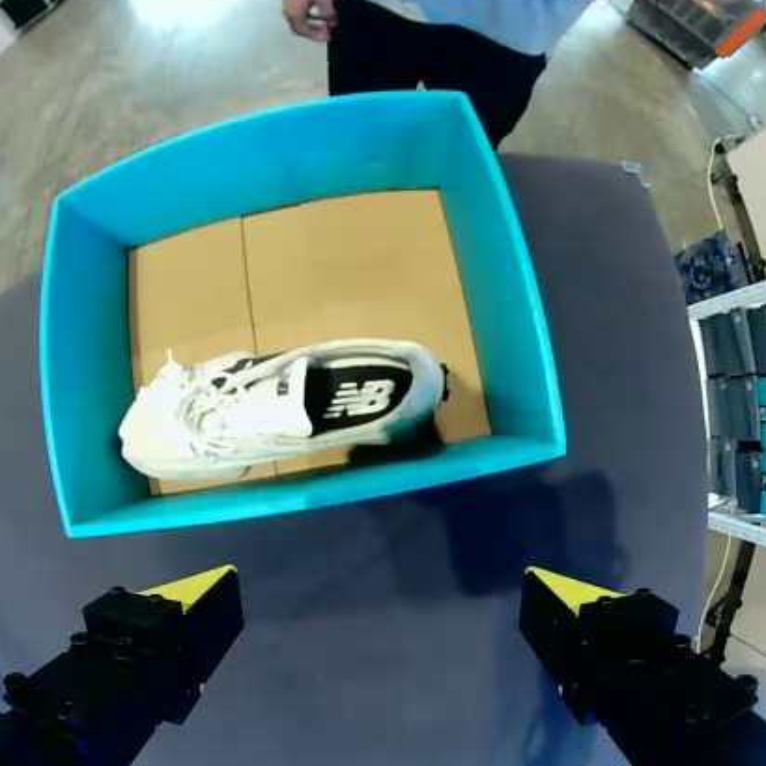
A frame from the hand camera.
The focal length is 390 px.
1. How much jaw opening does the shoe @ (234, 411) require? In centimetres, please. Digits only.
7.2
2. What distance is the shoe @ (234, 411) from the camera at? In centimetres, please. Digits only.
26.8
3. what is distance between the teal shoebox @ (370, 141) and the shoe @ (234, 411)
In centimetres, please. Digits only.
25.9
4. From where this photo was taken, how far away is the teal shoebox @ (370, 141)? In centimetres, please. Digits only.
27.6
